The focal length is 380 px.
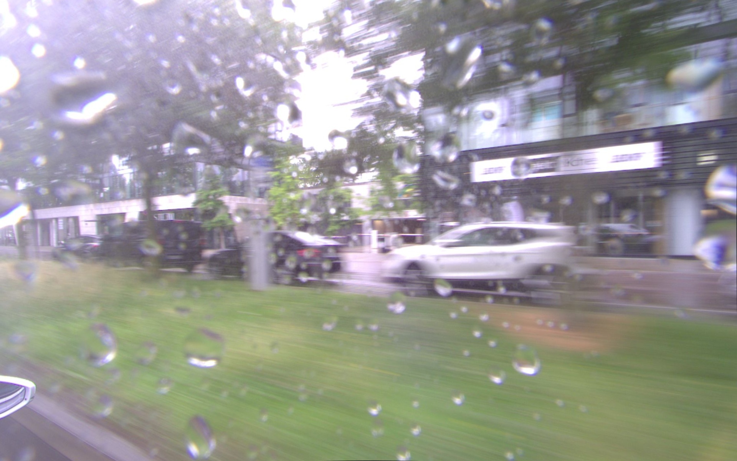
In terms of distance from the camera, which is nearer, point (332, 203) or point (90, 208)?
point (332, 203)

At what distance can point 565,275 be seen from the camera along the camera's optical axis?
4.85 meters

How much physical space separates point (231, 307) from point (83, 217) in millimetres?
45807

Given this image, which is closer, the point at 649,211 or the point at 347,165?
the point at 347,165

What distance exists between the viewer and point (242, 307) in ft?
22.5

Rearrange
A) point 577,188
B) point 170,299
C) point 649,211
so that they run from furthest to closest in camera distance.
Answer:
point 649,211
point 170,299
point 577,188

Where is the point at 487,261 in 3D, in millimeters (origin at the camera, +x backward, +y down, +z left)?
(-7539, 469, -2374)

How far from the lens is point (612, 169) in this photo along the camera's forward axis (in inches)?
593

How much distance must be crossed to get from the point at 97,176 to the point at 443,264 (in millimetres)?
11081

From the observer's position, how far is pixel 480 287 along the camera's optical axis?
295 inches

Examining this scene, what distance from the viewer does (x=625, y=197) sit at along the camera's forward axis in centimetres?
1795

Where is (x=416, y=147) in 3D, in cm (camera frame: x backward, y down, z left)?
(-645, -148, -81)

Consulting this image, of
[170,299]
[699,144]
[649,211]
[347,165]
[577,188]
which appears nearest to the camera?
[577,188]

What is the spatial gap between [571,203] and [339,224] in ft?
86.4

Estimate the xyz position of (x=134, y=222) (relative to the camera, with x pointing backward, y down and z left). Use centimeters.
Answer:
(-3606, -137, 2245)

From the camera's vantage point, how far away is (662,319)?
4.95 m

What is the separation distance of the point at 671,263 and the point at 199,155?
54.0 feet

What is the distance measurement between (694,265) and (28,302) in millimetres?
18771

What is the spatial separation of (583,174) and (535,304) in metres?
3.06

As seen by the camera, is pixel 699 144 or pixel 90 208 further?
pixel 90 208

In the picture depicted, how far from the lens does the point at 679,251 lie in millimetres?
14682

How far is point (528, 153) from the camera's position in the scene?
17.0 metres

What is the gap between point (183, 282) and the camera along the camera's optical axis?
10.0 metres
